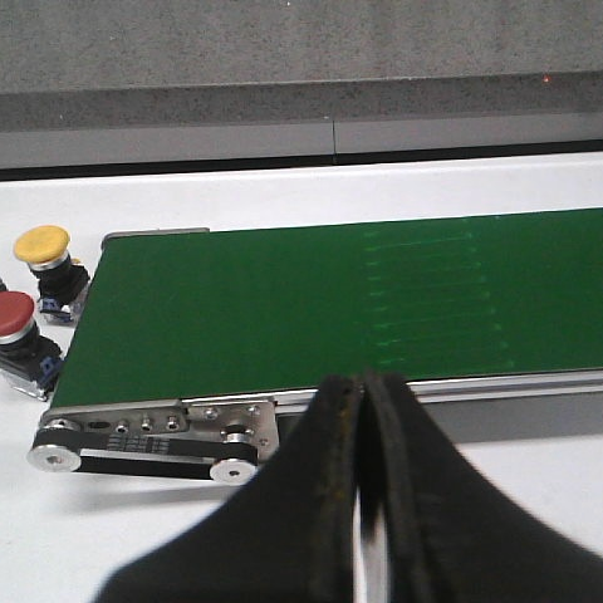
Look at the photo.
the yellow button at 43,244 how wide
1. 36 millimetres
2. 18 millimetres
1.
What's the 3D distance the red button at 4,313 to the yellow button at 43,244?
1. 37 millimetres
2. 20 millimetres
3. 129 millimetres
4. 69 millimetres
4.
